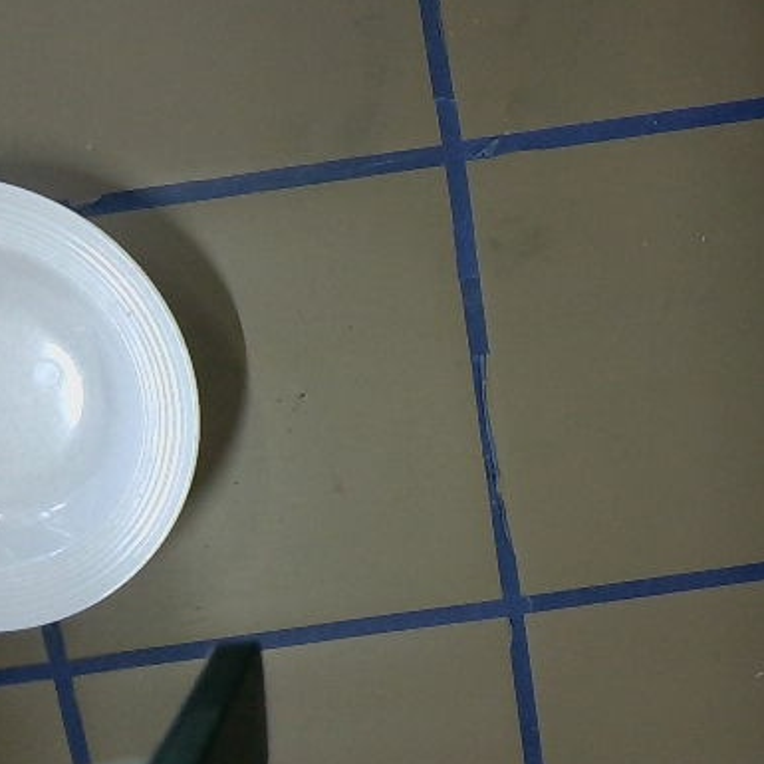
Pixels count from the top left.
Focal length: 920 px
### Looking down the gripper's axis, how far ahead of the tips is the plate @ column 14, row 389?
30.8 cm.

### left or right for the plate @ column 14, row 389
Left.

